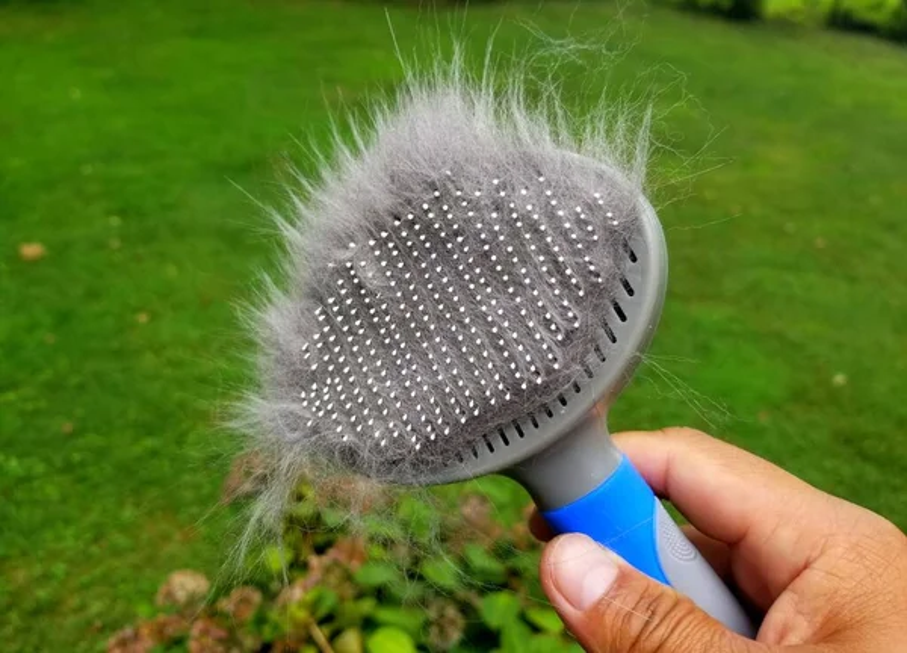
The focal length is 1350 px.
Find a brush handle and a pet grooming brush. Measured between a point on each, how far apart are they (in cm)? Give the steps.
Brush handle: pixel (649, 541), depth ≈ 34.9 cm
Pet grooming brush: pixel (476, 322), depth ≈ 32.3 cm
Offset in the image plane ≈ 7.3 cm
Depth offset = 34.9 - 32.3 = 2.6 cm
Total distance = sqrt(offset in the image plane^2 + depth offset^2) = sqrt(7.3^2 + 2.6^2) = 7.7 cm
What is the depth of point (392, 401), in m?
0.328
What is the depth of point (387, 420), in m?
0.329
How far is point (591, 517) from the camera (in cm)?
34.8
